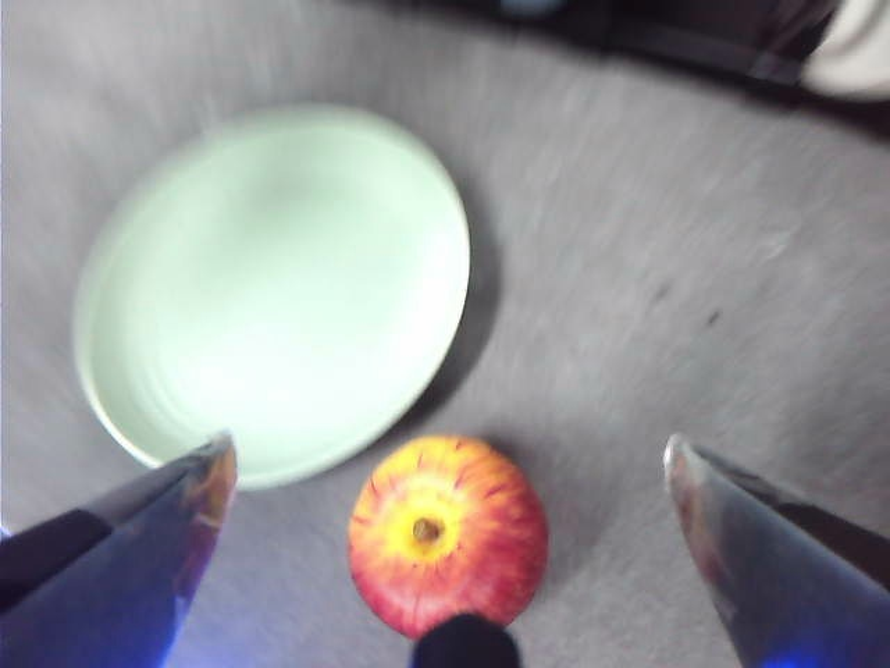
| depth reading for the green plate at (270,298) | 325 mm |
| the apple above/below tool axis (wrist cam) | Down: 58 mm |
| required lateral move for the green plate | Left |
| the apple left/right from fingers | Left: 3 mm |
| remaining gripper advance to the apple | 51 mm |
